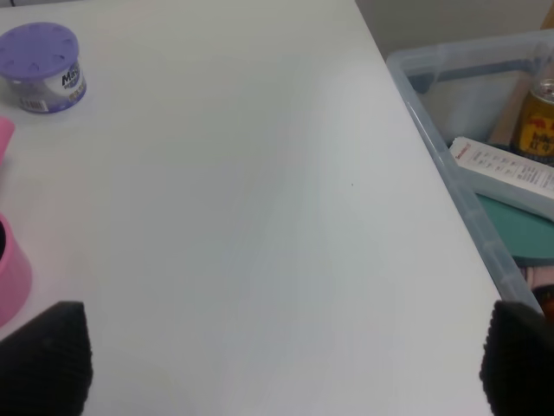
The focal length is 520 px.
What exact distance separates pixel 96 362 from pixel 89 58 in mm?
333

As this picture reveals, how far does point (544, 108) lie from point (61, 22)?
1.853 feet

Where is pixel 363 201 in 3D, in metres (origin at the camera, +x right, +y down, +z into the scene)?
(0.076, -0.008, 0.451)

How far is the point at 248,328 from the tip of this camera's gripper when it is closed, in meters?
0.264

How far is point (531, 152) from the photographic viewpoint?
667 mm

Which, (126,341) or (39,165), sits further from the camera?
(39,165)

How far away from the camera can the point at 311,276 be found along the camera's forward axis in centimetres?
40.5

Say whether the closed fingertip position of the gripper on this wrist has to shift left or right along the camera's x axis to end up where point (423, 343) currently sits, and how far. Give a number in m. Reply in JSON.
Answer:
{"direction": "right", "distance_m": 0.102}

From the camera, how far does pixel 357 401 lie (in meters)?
0.349

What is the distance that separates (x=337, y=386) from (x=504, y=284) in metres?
0.162

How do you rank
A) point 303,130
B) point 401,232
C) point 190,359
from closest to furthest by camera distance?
point 190,359, point 401,232, point 303,130

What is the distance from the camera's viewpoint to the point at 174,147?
0.480m

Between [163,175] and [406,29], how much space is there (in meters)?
0.473

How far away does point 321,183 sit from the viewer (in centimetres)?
46.1

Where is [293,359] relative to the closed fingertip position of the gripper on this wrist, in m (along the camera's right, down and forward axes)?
(0.008, 0.072, 0.245)

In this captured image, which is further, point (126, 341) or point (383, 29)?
point (383, 29)

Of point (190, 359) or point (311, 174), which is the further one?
point (311, 174)

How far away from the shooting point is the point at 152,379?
35.3 centimetres

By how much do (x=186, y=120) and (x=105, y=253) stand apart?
0.158 metres

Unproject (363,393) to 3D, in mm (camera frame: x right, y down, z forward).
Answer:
(60, 122, 353)

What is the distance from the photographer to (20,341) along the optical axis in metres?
0.097

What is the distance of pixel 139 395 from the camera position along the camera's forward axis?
0.347 meters

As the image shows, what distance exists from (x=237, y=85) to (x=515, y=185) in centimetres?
34.4

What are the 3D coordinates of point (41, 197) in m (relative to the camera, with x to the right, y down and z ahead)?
(-0.197, -0.012, 0.442)

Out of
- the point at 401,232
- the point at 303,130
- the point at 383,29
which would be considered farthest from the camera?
the point at 383,29

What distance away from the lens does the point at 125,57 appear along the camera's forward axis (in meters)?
0.553

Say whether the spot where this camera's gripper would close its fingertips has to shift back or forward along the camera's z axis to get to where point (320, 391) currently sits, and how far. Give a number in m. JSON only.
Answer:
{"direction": "forward", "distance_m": 0.233}
